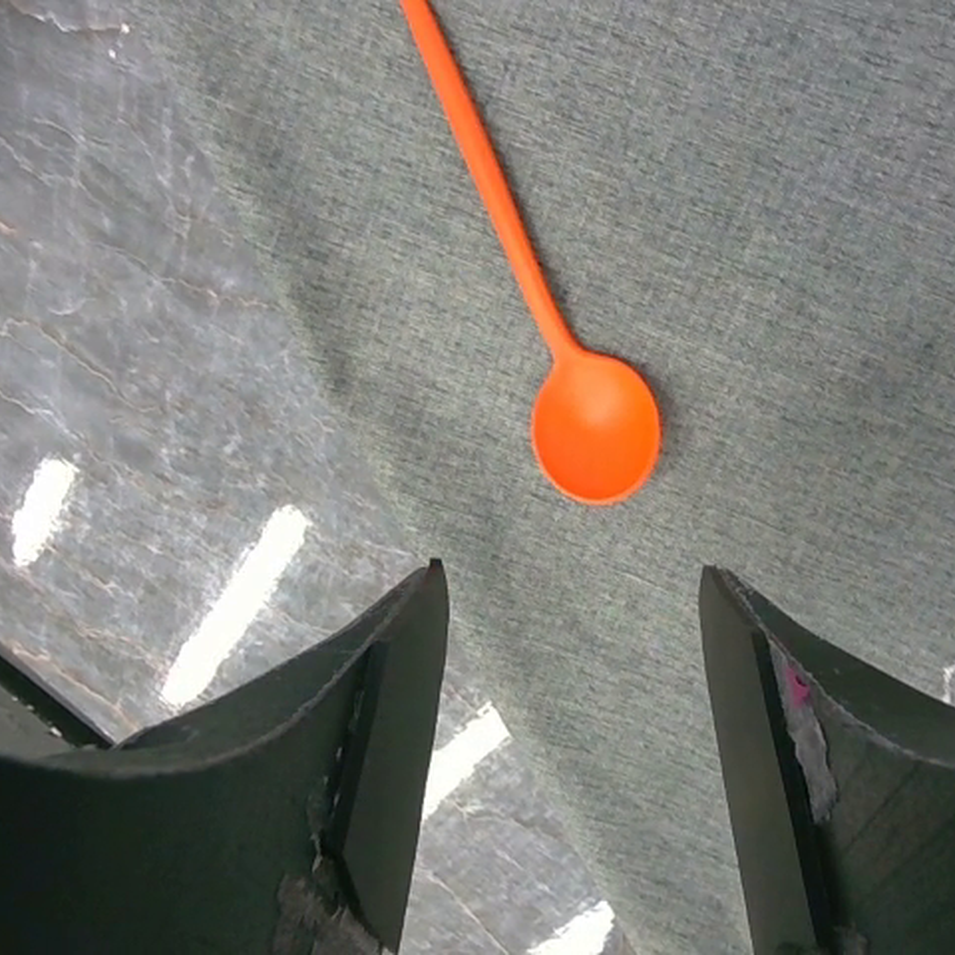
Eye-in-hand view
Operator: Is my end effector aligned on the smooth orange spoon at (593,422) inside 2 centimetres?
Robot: no
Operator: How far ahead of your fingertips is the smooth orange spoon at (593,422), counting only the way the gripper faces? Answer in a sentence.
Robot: The gripper's remaining advance to be level with the smooth orange spoon at (593,422) is 85 millimetres.
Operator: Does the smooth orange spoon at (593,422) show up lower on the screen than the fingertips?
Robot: No.
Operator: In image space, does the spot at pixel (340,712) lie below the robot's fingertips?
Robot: Yes.
